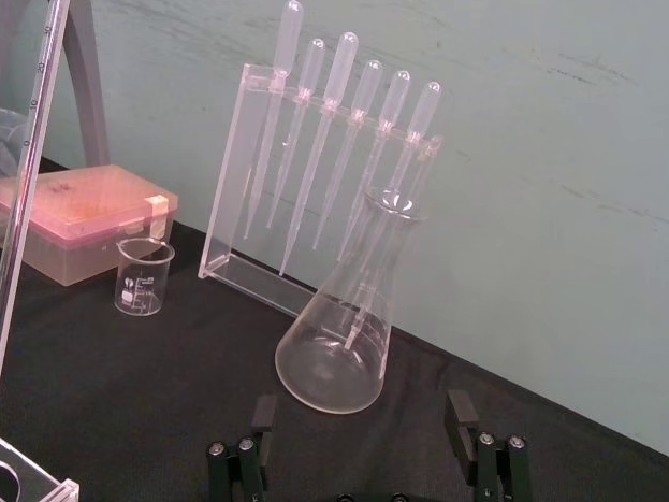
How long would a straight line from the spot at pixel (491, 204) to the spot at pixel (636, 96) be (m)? approx. 0.210 metres
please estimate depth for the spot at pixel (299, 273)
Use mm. approx. 700 millimetres
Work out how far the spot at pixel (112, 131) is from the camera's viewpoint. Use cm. approx. 78.7 centimetres
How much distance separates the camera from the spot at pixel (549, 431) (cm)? approx. 35.6 centimetres
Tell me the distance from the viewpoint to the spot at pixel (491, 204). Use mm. approx. 603 millimetres
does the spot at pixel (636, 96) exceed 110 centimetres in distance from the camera no
